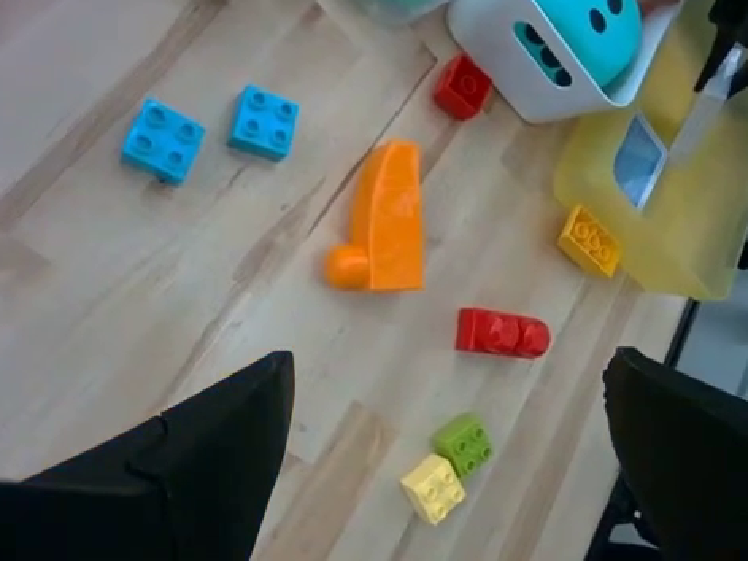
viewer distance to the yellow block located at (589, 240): 42.8 centimetres
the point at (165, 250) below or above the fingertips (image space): Above
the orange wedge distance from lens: 31.8 centimetres
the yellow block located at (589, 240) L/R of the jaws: Right
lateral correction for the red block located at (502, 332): Right
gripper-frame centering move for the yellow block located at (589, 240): 14.5 centimetres right / 6.0 centimetres down
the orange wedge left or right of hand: Left
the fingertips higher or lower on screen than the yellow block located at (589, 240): Lower
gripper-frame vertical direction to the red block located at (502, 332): Down
